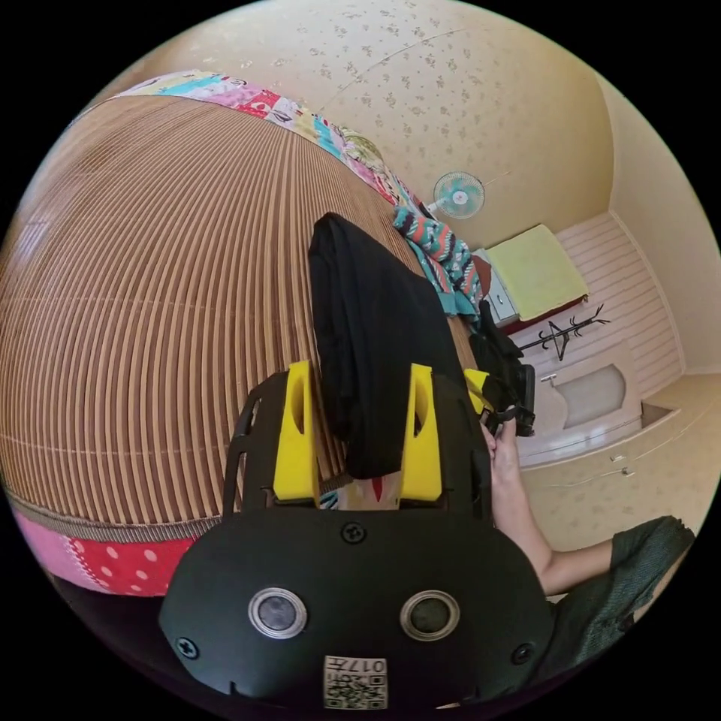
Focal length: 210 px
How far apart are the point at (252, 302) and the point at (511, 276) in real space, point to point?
101.2 in.

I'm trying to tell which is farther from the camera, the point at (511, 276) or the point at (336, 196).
The point at (511, 276).

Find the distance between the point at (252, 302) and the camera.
6.4 in.

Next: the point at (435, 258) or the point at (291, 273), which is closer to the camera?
The point at (291, 273).

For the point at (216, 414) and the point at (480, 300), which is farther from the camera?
The point at (480, 300).

